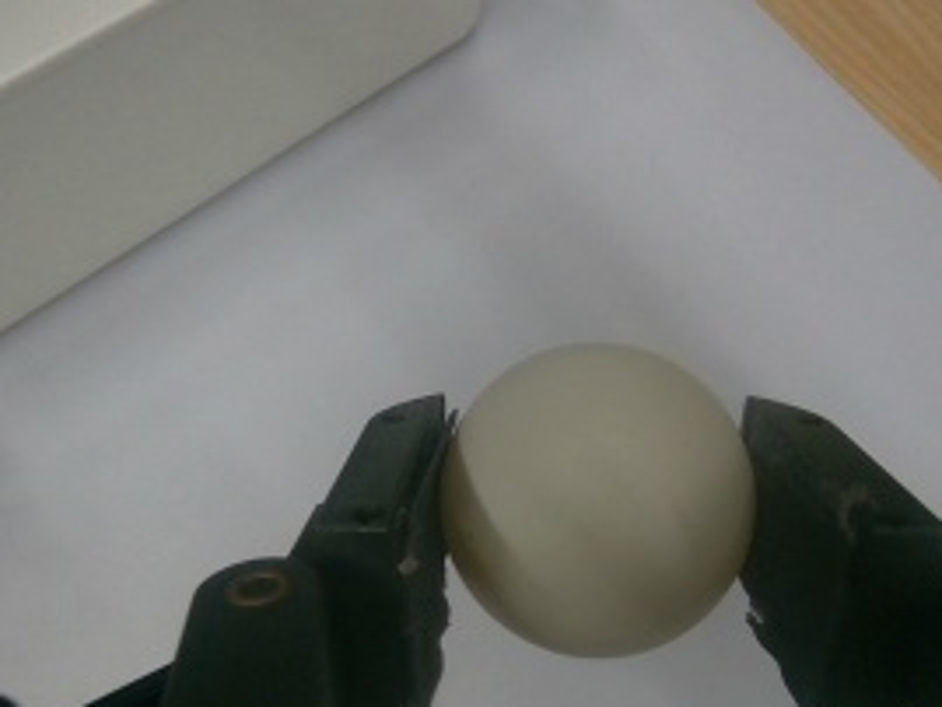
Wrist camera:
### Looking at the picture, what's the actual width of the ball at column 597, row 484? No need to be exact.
Approx. 0.04 m

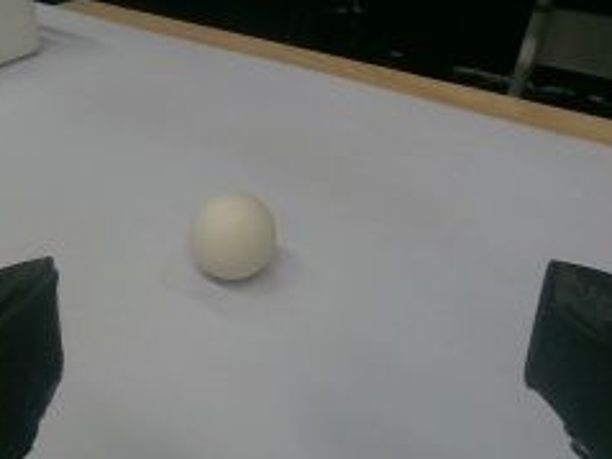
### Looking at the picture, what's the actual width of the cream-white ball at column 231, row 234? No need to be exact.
Approx. 0.04 m

